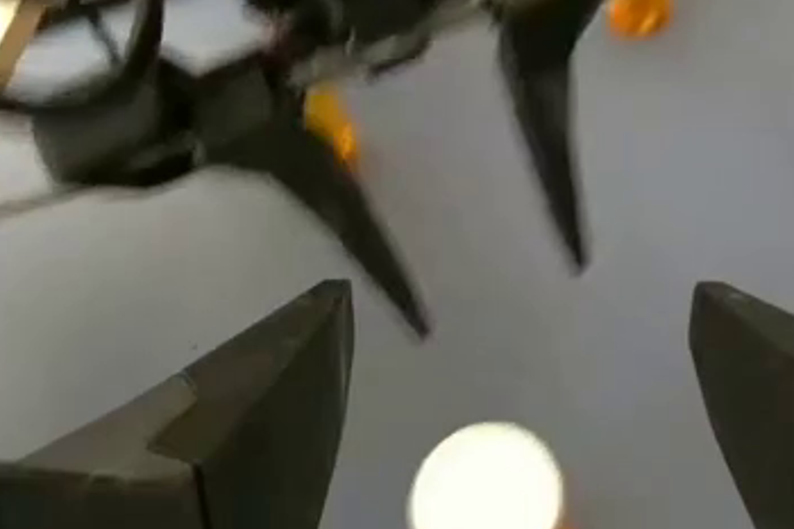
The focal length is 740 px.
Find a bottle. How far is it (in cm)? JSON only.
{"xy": [486, 500], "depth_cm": 21.9}
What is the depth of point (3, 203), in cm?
48.5
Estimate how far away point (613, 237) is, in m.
0.344
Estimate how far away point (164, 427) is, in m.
0.062
